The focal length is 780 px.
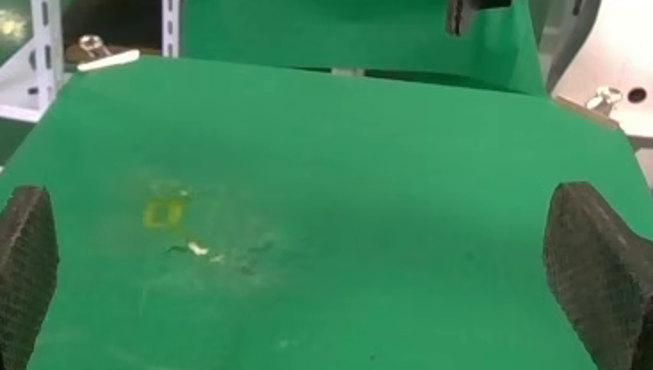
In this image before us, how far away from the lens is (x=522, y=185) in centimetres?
74.2

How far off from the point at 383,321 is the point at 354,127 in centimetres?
27.4

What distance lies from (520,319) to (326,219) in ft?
0.574

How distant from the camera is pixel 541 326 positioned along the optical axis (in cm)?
59.1

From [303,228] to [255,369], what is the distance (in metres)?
0.158

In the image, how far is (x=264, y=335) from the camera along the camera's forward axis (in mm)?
548

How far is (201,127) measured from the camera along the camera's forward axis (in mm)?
767

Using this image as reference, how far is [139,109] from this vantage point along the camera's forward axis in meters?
0.779

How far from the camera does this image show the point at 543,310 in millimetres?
606

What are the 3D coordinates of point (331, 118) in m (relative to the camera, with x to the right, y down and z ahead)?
(0.003, -0.070, 0.807)

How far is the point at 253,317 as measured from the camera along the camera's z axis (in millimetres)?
562

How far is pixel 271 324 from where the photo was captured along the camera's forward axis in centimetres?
55.8

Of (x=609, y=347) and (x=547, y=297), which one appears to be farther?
(x=547, y=297)

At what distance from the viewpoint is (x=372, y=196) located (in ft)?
2.301

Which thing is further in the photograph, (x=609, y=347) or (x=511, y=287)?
(x=511, y=287)

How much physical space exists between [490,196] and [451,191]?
0.035 metres

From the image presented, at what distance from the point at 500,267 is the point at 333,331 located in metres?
0.162

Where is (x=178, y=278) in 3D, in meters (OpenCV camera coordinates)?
(-0.114, 0.071, 0.585)

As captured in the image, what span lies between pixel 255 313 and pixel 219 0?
95.8 centimetres

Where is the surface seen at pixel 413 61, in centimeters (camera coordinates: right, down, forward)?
(15.4, -22.6, 142.7)
